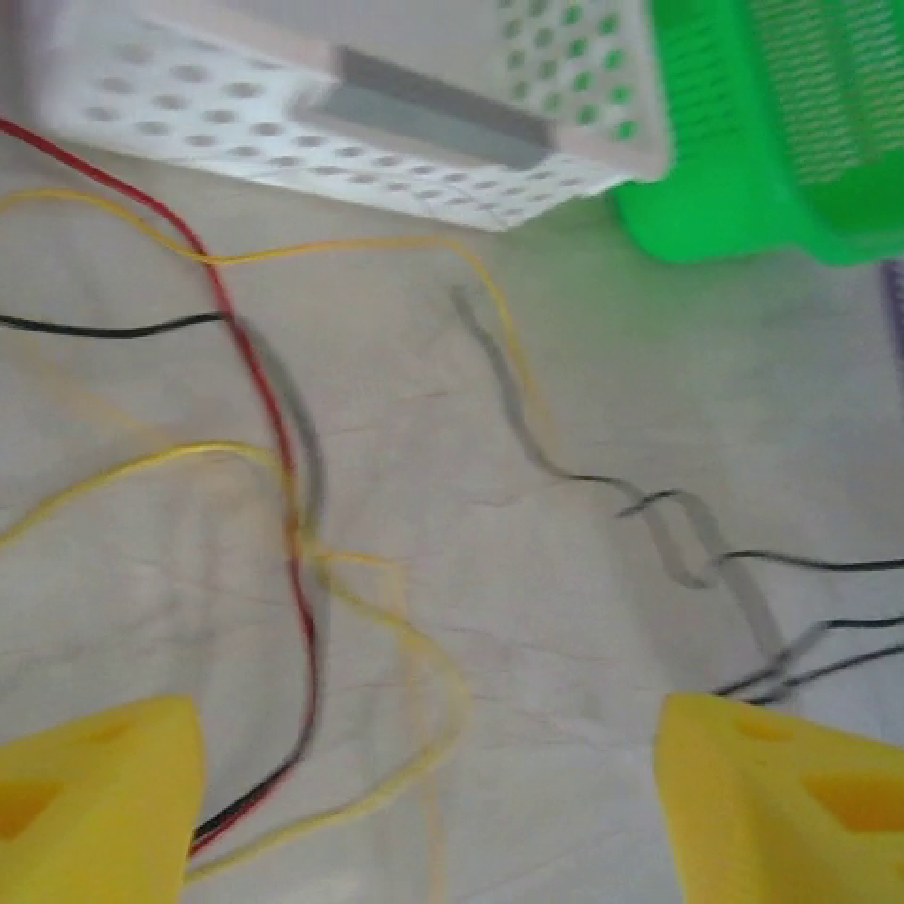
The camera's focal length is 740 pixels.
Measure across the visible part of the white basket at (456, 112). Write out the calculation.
Real span ≈ 21.0 cm
Edges: (36, 114), (663, 114)
Span in the image = 663 - 36 = 627 px
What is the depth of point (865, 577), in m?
0.491
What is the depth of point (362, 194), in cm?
27.3
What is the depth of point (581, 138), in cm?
23.9
